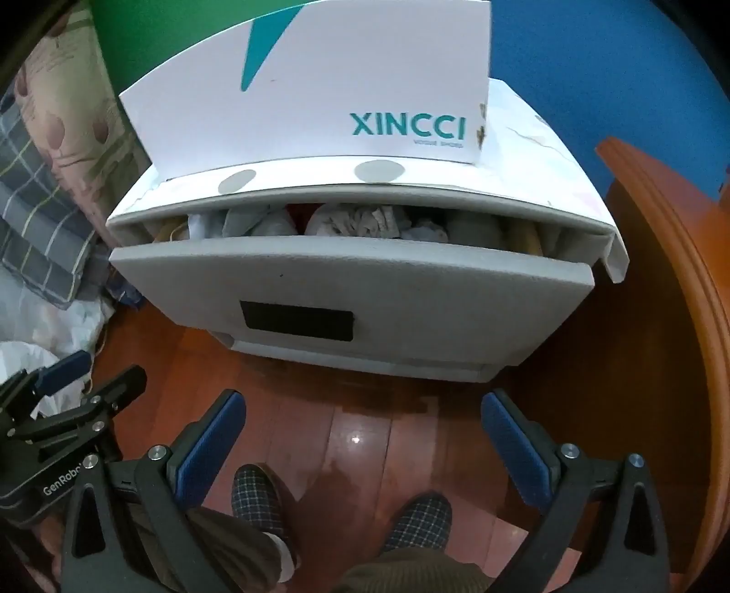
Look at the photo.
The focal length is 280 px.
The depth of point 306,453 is 485 mm.
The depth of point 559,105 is 320 mm.
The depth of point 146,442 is 503 mm.
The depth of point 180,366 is 603 mm.
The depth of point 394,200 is 153 mm.
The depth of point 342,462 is 472 mm.
